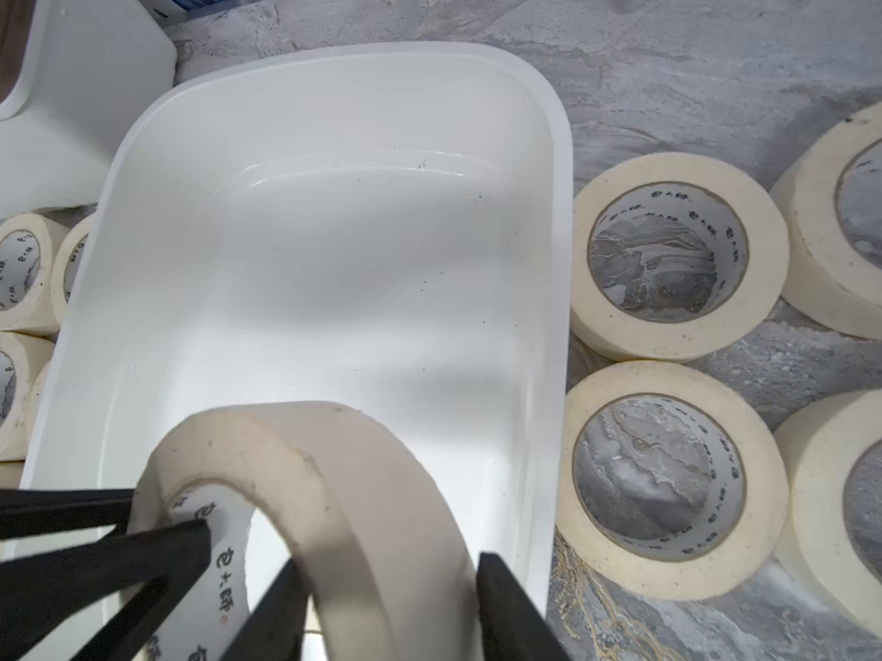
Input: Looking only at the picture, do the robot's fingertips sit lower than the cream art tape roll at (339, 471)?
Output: Yes.
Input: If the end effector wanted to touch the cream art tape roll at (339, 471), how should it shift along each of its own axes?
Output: Relative to the gripper's fingertips, the cream art tape roll at (339, 471) is positioned 1.2 centimetres to the left, 3.3 centimetres up and 0.2 centimetres back.
